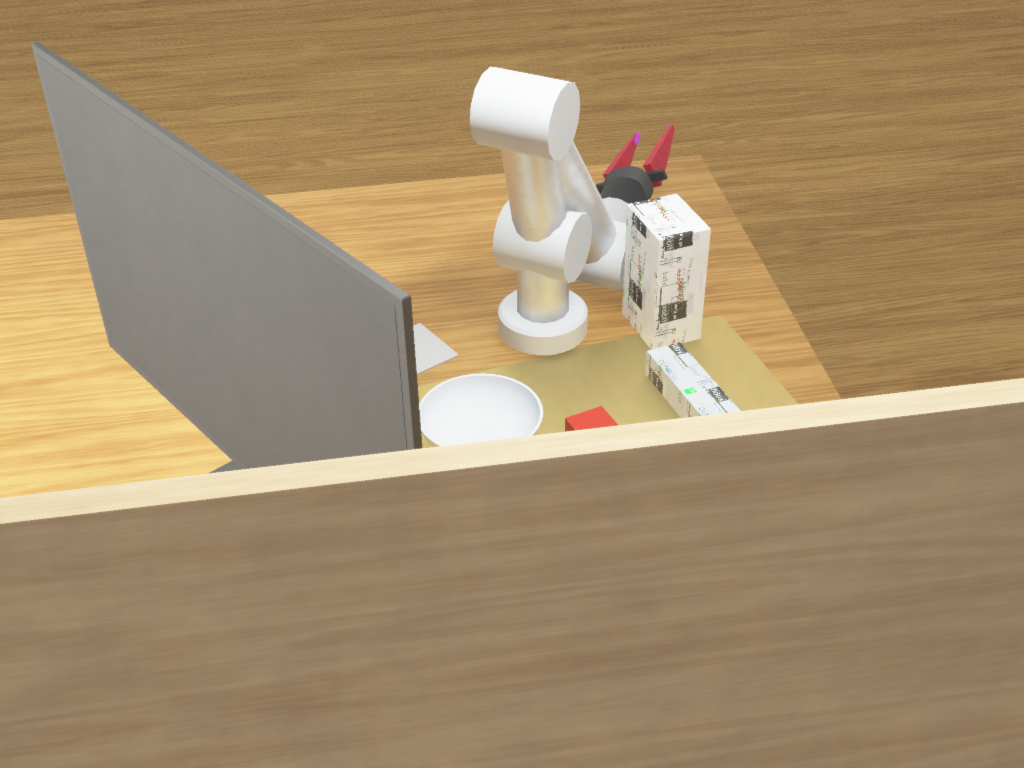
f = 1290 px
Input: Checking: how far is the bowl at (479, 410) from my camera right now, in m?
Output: 1.47
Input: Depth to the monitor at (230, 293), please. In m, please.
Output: 1.11
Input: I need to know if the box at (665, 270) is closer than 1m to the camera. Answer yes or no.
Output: No
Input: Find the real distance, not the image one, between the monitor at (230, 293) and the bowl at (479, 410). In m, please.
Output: 0.43
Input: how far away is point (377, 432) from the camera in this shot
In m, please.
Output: 1.01
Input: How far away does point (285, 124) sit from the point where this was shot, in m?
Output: 3.80
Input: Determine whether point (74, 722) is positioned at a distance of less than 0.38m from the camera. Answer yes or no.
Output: No
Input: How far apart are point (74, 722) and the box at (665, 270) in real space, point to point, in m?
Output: 0.92
